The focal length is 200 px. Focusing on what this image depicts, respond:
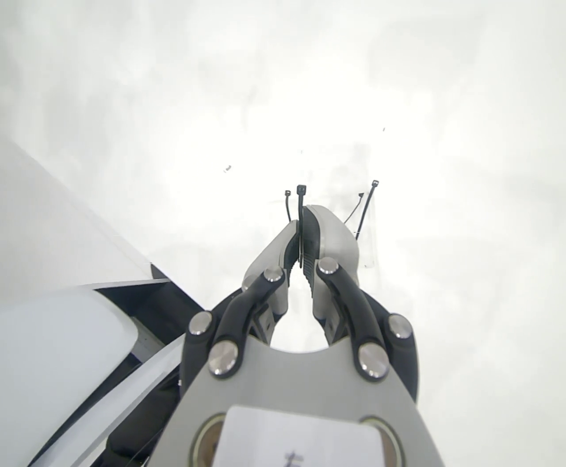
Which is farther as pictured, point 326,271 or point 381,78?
point 381,78

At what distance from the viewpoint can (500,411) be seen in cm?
20.6

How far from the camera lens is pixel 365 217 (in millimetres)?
197

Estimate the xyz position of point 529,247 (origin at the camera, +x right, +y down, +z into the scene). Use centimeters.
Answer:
(19.2, 2.4, 16.5)

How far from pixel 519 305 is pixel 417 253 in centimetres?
9.5

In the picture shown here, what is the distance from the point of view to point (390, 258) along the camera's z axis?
20.0cm

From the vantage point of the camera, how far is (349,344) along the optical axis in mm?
62

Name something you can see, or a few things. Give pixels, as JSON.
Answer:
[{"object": "thin black plastic zip tie", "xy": [301, 194]}]

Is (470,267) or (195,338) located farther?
(470,267)

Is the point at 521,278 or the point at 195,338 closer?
the point at 195,338

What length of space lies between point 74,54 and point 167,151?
169mm

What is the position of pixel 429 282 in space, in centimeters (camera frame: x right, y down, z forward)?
(12.9, 6.4, 19.5)

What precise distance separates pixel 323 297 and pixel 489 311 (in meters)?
0.203

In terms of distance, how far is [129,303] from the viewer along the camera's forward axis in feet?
1.734

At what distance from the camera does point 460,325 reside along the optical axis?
197 millimetres

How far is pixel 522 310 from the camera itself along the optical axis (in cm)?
17.8

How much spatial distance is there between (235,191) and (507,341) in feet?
1.036

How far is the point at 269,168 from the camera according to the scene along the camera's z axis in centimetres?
21.3
